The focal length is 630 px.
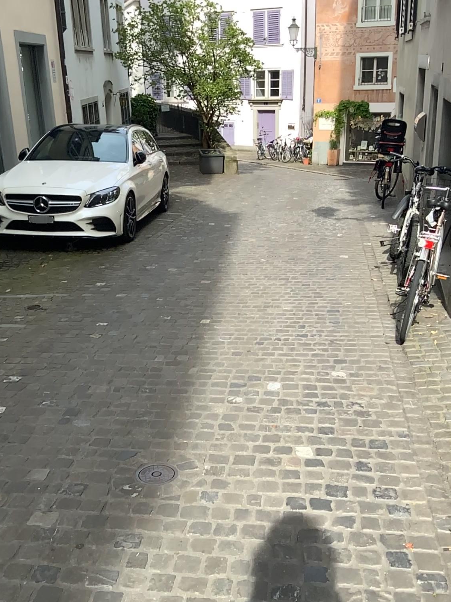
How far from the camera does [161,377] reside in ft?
12.5

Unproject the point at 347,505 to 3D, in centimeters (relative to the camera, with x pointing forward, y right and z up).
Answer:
(255, 48, -82)

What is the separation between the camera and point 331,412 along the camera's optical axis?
10.9ft

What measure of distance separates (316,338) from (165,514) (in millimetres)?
2118

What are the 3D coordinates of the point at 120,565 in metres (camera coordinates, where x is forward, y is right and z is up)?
(2.23, -0.37, -0.92)

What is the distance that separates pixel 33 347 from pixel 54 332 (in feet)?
0.95

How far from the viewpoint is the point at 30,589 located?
2128 millimetres

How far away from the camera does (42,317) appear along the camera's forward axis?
491 cm

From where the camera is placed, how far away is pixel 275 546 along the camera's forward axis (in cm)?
232

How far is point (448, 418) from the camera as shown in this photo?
3.20 meters

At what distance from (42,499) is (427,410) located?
194 cm

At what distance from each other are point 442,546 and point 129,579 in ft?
3.66

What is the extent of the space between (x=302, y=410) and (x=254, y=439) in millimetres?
402

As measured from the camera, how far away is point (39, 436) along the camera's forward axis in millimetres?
3119

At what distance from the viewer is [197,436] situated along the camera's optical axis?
3.11 m

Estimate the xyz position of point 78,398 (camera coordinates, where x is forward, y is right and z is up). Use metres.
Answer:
(3.55, -0.82, -0.54)

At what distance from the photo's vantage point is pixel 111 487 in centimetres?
270
